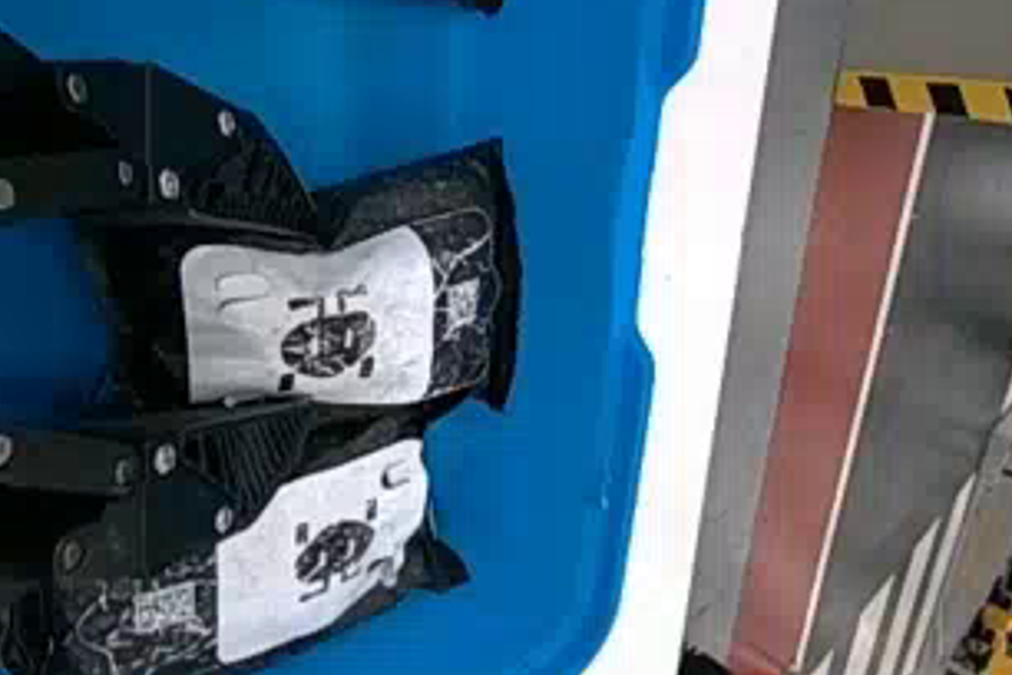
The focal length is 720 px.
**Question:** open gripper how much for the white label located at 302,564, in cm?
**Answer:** Probably around 6.7 cm.

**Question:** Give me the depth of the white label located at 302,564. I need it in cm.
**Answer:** The depth is 20.5 cm.

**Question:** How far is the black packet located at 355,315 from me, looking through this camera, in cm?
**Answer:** The depth is 19.5 cm.

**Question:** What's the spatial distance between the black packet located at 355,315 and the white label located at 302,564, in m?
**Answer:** My estimate is 0.075 m.

